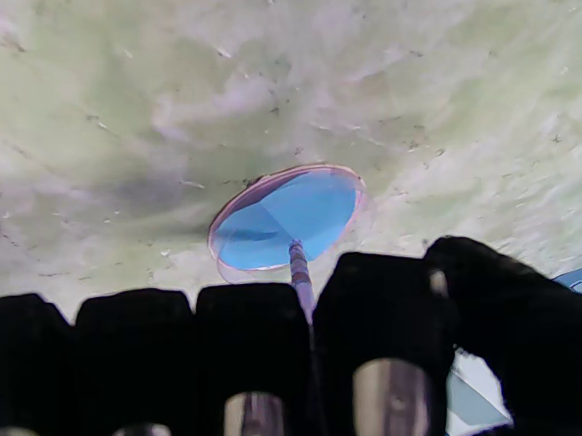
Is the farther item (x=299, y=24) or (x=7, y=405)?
(x=299, y=24)

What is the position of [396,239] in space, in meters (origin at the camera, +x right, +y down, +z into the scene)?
(0.070, 0.015, 0.285)

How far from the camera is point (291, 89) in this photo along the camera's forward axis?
0.149 m

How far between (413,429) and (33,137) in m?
0.131

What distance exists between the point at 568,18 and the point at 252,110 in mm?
133

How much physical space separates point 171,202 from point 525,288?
0.129 m

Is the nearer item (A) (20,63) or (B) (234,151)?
(A) (20,63)

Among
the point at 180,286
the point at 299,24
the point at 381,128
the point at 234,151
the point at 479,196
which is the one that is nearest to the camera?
the point at 299,24

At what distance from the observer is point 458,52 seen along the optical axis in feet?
0.550

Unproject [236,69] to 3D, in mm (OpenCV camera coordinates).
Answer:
(-18, -49, 133)

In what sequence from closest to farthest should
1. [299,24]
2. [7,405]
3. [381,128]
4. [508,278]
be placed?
1. [7,405]
2. [508,278]
3. [299,24]
4. [381,128]

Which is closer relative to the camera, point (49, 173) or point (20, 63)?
point (20, 63)

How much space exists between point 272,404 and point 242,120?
0.106m

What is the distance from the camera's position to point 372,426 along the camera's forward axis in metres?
0.070

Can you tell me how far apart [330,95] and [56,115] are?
0.097 metres

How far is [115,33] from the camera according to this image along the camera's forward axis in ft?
0.357

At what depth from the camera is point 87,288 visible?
0.197 meters

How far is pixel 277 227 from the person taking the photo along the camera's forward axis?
213mm

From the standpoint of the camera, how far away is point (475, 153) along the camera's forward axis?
0.233m

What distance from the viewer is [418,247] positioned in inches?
12.23

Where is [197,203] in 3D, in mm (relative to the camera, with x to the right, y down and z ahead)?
(-43, -6, 178)

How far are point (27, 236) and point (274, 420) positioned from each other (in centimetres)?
13.6

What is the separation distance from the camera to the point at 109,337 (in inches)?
3.00
